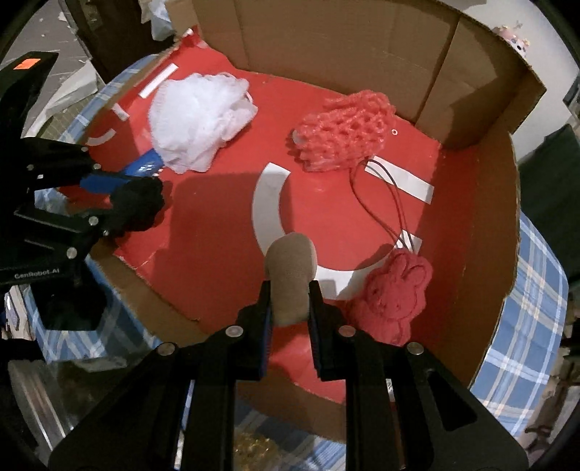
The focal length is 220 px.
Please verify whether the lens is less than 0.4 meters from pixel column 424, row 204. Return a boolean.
true
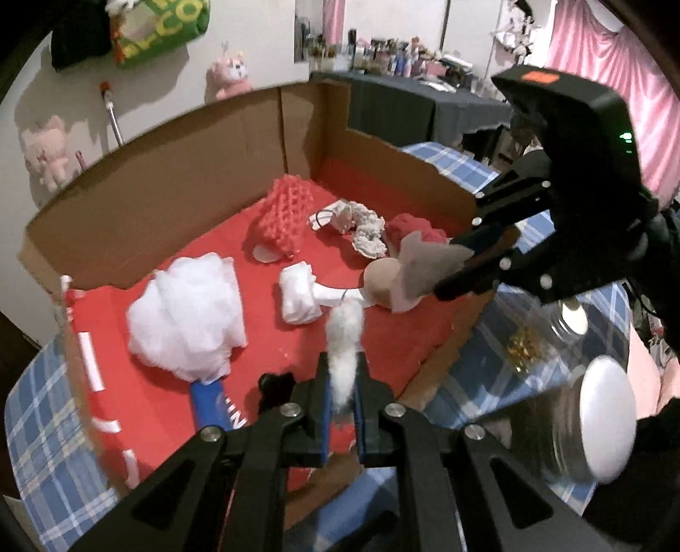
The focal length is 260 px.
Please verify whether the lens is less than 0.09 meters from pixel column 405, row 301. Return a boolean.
false
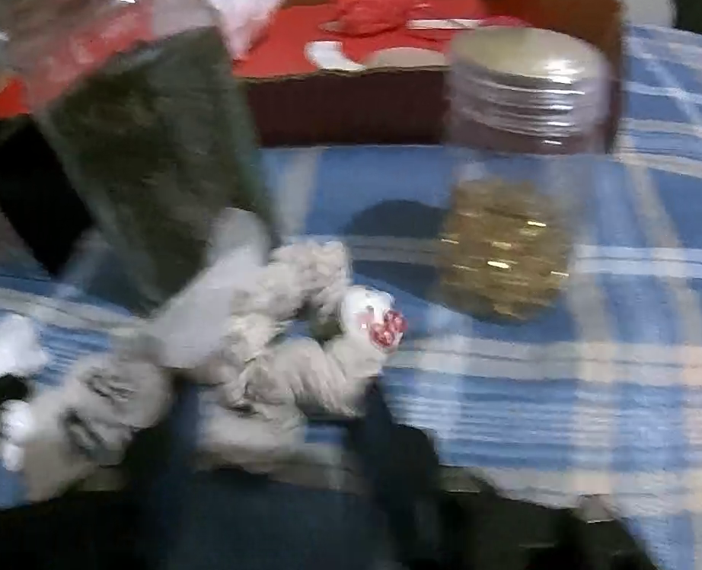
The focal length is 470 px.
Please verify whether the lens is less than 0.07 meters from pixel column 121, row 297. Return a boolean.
false
